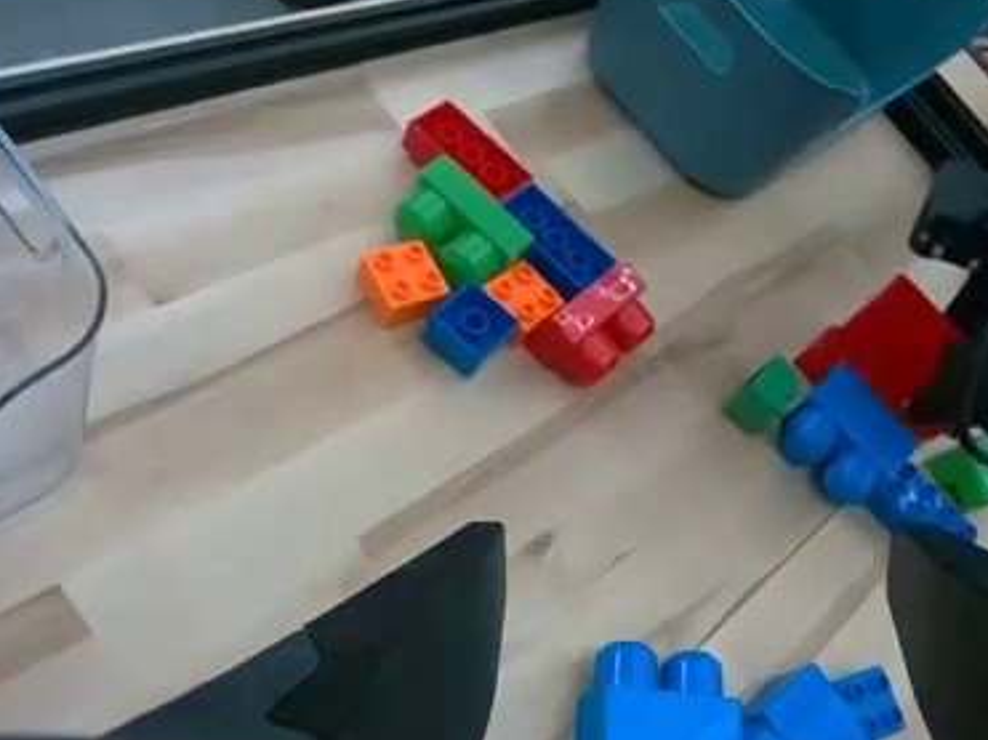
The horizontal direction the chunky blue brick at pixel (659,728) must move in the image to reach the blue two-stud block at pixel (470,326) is left.
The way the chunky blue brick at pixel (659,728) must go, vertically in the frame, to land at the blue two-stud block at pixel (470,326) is up.
